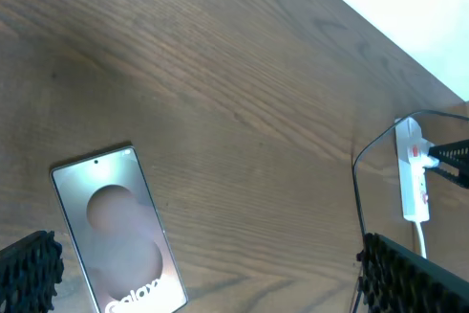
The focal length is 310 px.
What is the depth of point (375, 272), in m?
0.090
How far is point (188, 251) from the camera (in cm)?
32.1
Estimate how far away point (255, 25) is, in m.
0.458
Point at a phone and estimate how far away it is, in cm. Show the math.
Position in the image: (117, 234)
Endpoints: (76, 253), (161, 223)
Span in pixels = sqrt((161 - 76)^2 + (253 - 223)^2) = 90 px
Real span: about 7.7 cm
Depth = focal length * real span / span in pixels = 310 * 7.7 / 90 = 26.5 cm
